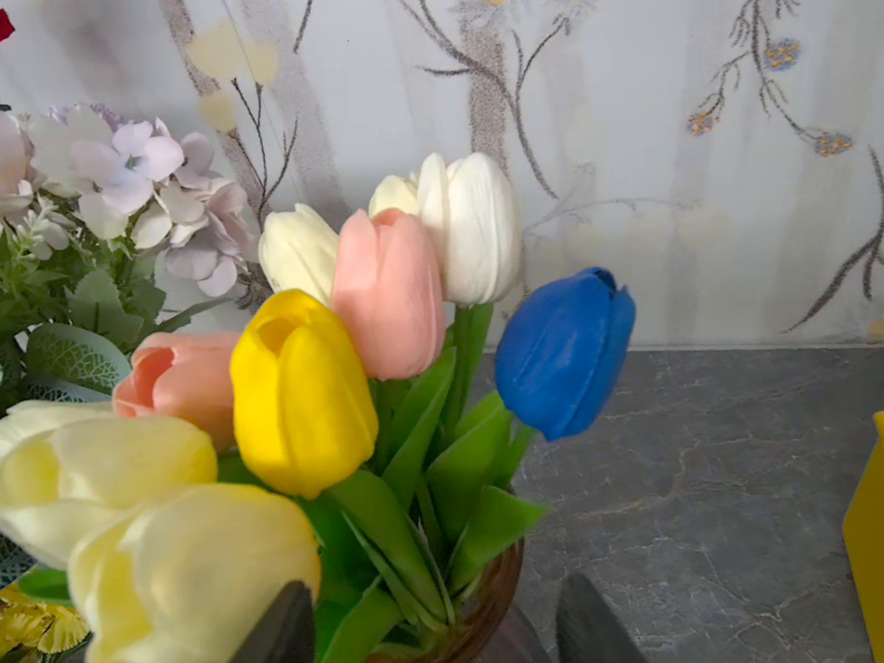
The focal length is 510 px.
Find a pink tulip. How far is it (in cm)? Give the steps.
Position in the image: (386, 301)
Opposite edges: (330, 297), (442, 291)
Apparent size = √((442 − 330)² + (297 − 291)²) = 112 px
Real size ≈ 3.1 cm
Depth = focal length × real size / apparent size = 510 × 3.1 / 112 = 14.1 cm
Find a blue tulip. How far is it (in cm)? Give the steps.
Position in the image: (568, 332)
Opposite edges: (512, 317), (617, 377)
Apparent size = √((617 − 512)² + (377 − 317)²) = 121 px
Real size ≈ 3.1 cm
Depth = focal length × real size / apparent size = 510 × 3.1 / 121 = 13.1 cm
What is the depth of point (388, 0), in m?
0.414
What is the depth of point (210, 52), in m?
0.471
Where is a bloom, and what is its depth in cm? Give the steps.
Position in the image: (305, 423)
Opposite edges: (234, 411), (364, 376)
Apparent size = √((364 − 234)² + (411 − 376)²) = 135 px
Real size ≈ 3.1 cm
Depth = focal length × real size / apparent size = 510 × 3.1 / 135 = 11.7 cm
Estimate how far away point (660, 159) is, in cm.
44.4
